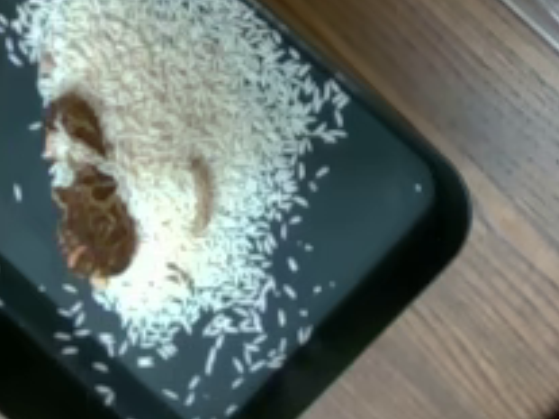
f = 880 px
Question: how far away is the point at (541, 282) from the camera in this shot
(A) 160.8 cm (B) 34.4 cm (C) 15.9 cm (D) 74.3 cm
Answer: (B)

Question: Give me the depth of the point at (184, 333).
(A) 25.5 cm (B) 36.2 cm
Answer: (B)

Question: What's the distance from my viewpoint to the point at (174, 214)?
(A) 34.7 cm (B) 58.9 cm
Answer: (A)

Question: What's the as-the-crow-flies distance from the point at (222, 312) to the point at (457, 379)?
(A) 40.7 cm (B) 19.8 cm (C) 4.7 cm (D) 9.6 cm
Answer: (D)

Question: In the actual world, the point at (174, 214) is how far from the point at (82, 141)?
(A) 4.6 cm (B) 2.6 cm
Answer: (A)

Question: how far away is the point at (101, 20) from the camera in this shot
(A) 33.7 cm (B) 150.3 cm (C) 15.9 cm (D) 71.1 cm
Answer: (A)

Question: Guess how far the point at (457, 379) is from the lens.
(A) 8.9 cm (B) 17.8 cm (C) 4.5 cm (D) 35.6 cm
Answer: (D)

